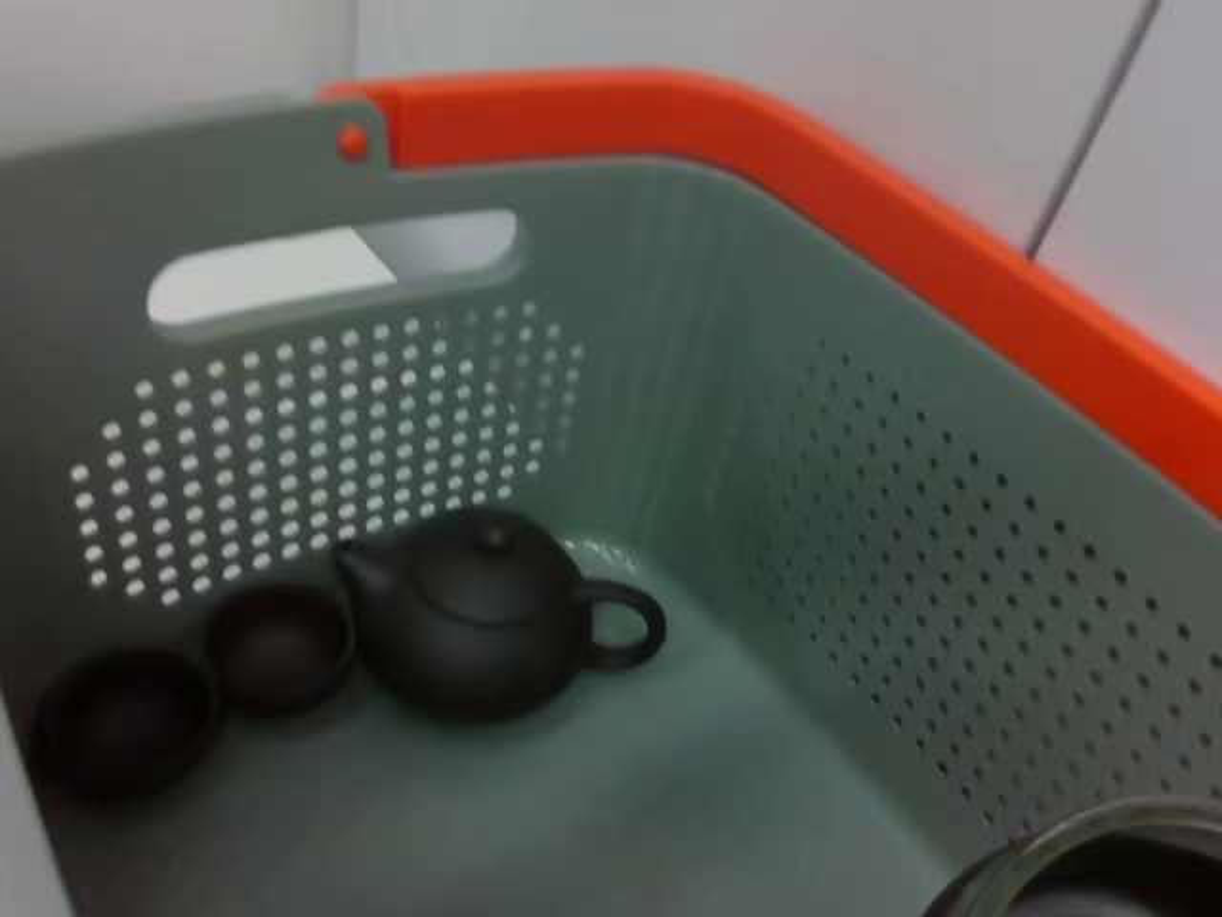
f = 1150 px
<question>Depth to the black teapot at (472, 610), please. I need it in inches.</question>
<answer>14.3 inches or so.</answer>
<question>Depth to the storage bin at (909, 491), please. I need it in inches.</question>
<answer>13.6 inches or so.</answer>
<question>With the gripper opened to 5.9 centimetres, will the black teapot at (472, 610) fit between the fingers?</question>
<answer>no</answer>
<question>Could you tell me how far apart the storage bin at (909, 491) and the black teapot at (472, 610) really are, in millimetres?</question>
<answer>It comes to 139 millimetres.</answer>
